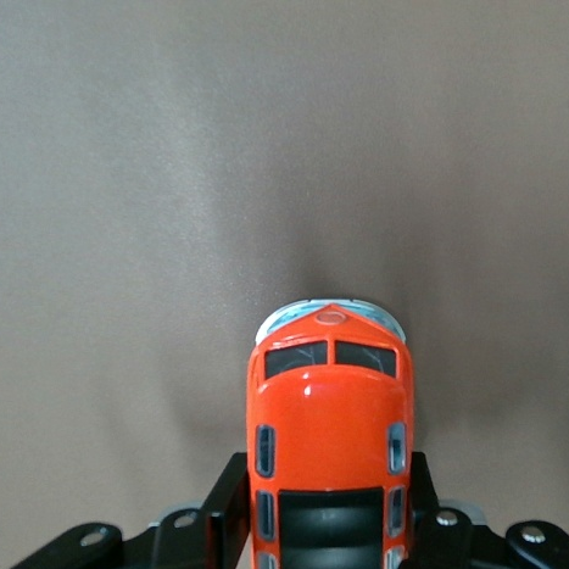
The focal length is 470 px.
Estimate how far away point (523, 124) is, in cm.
16.5
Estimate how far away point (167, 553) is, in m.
0.099
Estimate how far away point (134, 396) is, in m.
0.168
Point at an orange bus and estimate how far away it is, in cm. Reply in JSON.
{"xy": [330, 368], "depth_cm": 12.5}
